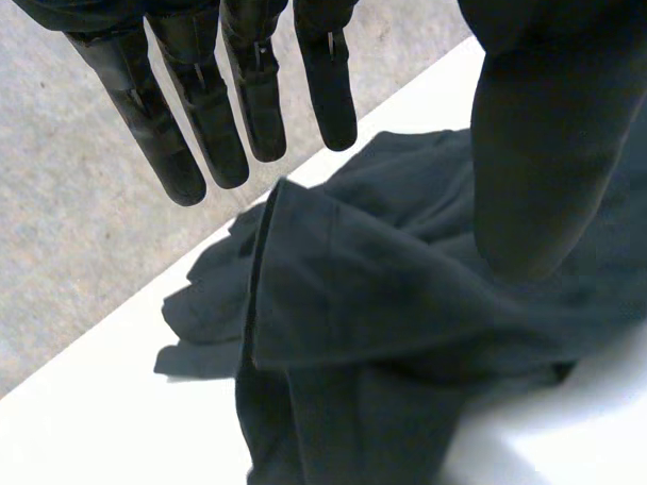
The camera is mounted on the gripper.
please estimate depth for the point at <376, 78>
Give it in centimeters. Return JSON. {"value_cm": 82.8}
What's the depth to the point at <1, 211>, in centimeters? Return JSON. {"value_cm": 58.3}
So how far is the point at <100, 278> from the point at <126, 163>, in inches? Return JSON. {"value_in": 7.3}
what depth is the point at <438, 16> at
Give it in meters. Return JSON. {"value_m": 0.870}
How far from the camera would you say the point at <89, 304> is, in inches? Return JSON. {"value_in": 25.9}
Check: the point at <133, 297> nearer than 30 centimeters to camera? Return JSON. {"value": false}
